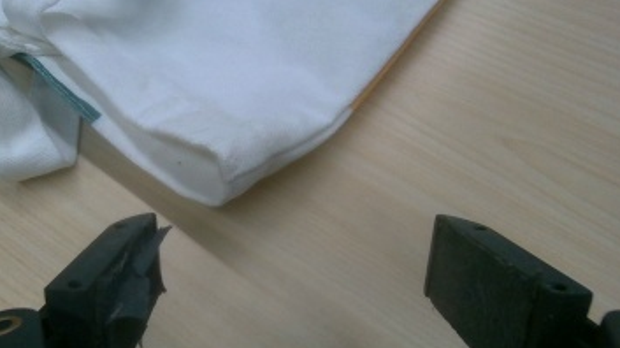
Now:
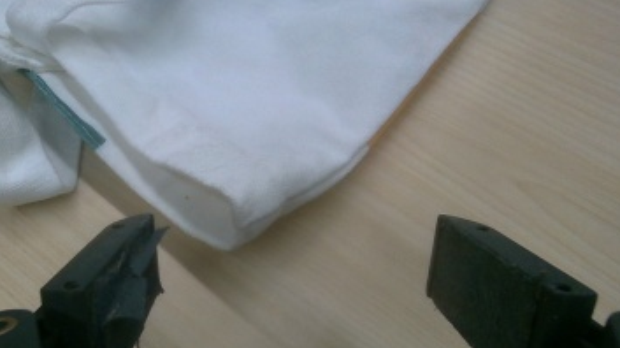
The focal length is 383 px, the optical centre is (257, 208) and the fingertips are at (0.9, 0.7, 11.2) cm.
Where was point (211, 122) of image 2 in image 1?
[199, 95]
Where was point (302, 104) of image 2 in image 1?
[286, 74]
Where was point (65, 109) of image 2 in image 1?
[62, 88]
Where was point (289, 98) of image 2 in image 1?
[273, 69]
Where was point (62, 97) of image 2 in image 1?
[58, 77]
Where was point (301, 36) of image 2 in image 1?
[282, 10]
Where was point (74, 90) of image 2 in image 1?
[70, 71]
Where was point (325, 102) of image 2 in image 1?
[308, 71]
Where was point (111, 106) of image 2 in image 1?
[104, 82]
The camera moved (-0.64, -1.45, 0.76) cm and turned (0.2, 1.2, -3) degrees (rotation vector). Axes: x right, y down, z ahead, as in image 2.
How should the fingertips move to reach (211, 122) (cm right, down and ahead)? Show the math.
Same point in image 1: (199, 95)
Lens distortion: small
Corrected for the turn = (199, 95) rotated by (-0.2, -1.2, 3) degrees = (197, 93)
Shift in y = 93 − 122 = -29 px
Pixels from centre = 93 − 208 = -115 px
Depth = (focal length × move down − pixels from centre × move ahead) / shift = (383 × (-1.45) − (-115) × 0.76) / (-29) = (-555.35 − (-87.4)) / (-29) = -467.95 / (-29) = 16.1 cm
Right of the camera = (x − centre x) × depth / focal length = (211 − 257) × 16.1 / 383 = -1.9 cm
Down from the camera = (y − centre y) × depth / focal length = (122 − 208) × 16.1 / 383 = -3.6 cm
From the fingertips = (right, down, depth) − fingertips = (-1.9, -3.6, 16.1) − (0.9, 0.7, 11.2) = (-2.8, -4.3, 4.9) cm
Between the fingers? no
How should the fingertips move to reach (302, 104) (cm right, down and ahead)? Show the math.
Same point in image 1: (286, 74)
Lens distortion: small
Corrected for the turn = (286, 74) rotated by (-0.2, -1.2, 3) degrees = (285, 77)
Shift in y = 77 − 104 = -27 px
Pixels from centre = 77 − 208 = -131 px
Depth = (focal length × move down − pixels from centre × move ahead) / shift = (383 × (-1.45) − (-131) × 0.76) / (-27) = (-555.35 − (-99.56)) / (-27) = -455.79 / (-27) = 16.9 cm
Right of the camera = (x − centre x) × depth / focal length = (302 − 257) × 16.9 / 383 = 2.0 cm
Down from the camera = (y − centre y) × depth / focal length = (104 − 208) × 16.9 / 383 = -4.6 cm
From the fingertips = (right, down, depth) − fingertips = (2.0, -4.6, 16.9) − (0.9, 0.7, 11.2) = (1.1, -5.3, 5.7) cm
Between the fingers? no
